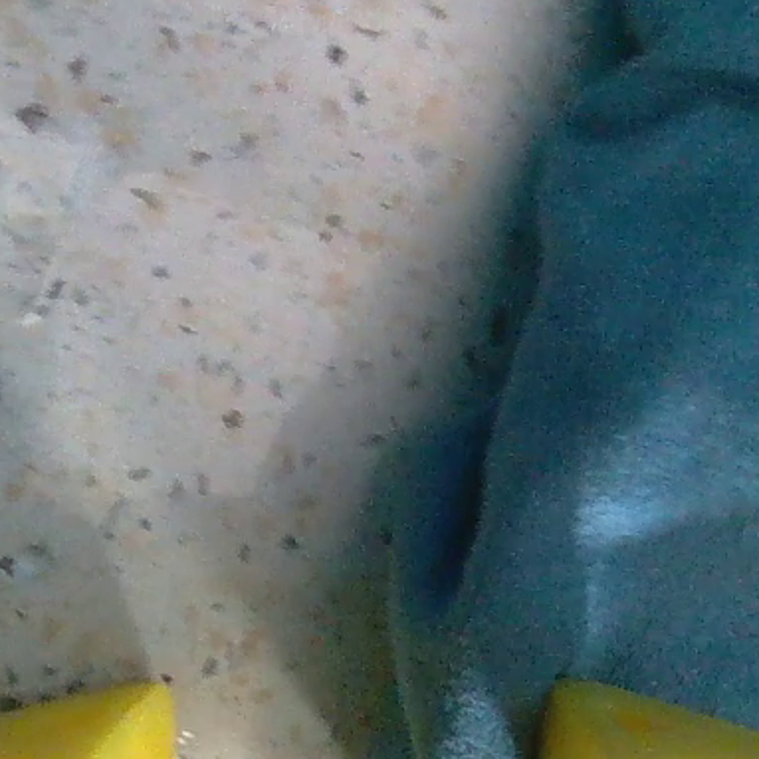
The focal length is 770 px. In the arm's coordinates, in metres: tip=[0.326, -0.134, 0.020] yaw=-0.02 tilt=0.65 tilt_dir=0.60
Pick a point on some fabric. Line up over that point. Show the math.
Fabric: at (708, 512)
Going straight down, the gripper lands at: (351, 716)
Gap right in the image ≈ 0.049 m
Gap up in the image ≈ 0.022 m
Image right, in the arm's axes = (cos(yaw), sin(yaw)) = (cos(-0.02), sin(-0.02)) = (1.000, -0.020)
Image up, in the arm's axes = (-sin(yaw), cos(yaw)) = (0.020, 1.000)
Move = gap right × image right + gap up × image up = 0.049 × (1.000, -0.020) + 0.022 × (0.020, 1.000) = (0.049, 0.021) m
Goal = tip + move = (0.326, -0.134) + (0.049, 0.021) = (0.375, -0.113) m
Length of the move = √(0.049² + 0.021²) = 0.053 m
Already lined up (within 0.02 m)? 0.053 ≥ 0.02, so no
